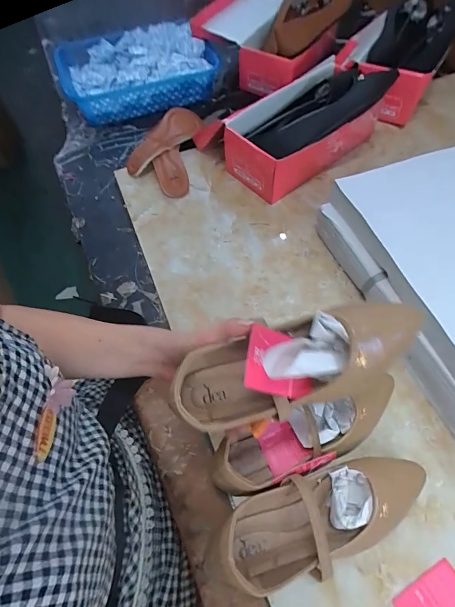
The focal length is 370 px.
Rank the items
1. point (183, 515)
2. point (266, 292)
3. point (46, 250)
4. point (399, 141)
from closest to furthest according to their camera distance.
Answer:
point (183, 515) → point (266, 292) → point (399, 141) → point (46, 250)

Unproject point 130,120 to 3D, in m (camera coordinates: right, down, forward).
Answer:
(-0.204, -0.383, 0.780)

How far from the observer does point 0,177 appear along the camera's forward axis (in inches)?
60.83

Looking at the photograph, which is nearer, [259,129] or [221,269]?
[221,269]

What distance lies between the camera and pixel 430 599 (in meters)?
0.371

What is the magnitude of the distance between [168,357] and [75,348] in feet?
0.355

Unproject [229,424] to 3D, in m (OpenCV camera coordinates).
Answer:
(0.002, 0.106, 0.325)

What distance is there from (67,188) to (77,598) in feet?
2.096

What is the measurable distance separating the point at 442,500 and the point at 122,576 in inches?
13.91

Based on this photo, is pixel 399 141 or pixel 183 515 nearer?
pixel 183 515

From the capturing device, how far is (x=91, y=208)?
26.25 inches

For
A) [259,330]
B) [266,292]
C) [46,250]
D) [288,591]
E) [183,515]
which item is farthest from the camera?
[46,250]

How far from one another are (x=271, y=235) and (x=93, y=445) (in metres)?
0.425

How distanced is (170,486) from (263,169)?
0.477 metres

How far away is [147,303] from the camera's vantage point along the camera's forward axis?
22.33 inches

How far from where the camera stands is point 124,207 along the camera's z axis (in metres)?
0.657

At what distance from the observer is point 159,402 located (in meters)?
0.494

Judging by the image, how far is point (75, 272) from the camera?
57.29 inches

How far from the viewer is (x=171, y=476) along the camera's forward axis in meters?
0.447

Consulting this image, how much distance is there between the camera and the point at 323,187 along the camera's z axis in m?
0.662

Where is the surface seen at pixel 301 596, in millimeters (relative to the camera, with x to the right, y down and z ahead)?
(75, 295, 375)

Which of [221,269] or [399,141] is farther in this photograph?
[399,141]

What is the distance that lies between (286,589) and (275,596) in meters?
0.013
